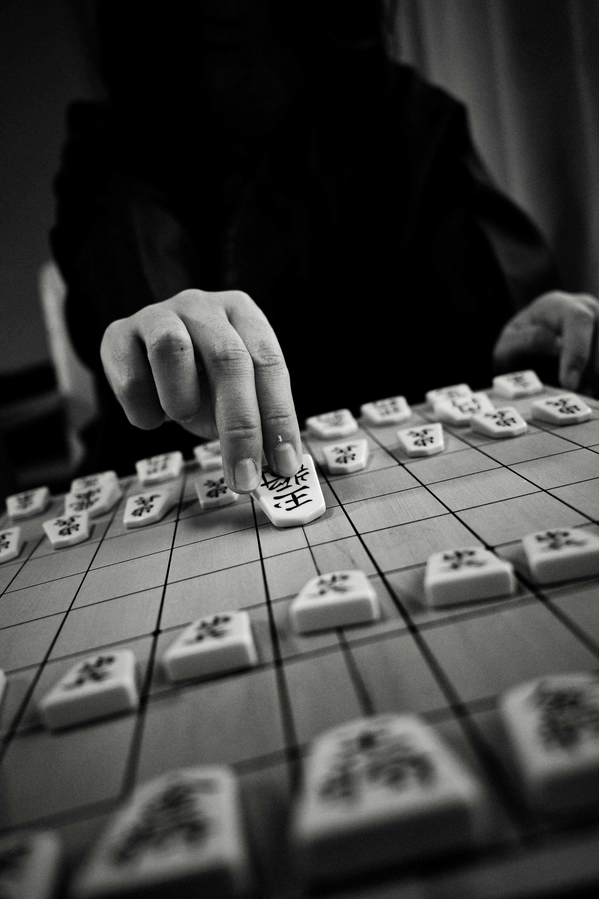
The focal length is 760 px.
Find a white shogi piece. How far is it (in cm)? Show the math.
Pixel: (380, 797)
Endpoints: (292, 831), (466, 769)
Apparent size = √((466 - 292)² + (831 - 769)²) = 185 px
True size ≈ 2.6 cm
Distance from the camera = focal length · true size / apparent size = 760 · 2.6 / 185 = 10.7 cm
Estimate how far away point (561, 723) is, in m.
0.113
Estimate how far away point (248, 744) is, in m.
0.130
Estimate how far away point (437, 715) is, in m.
0.127
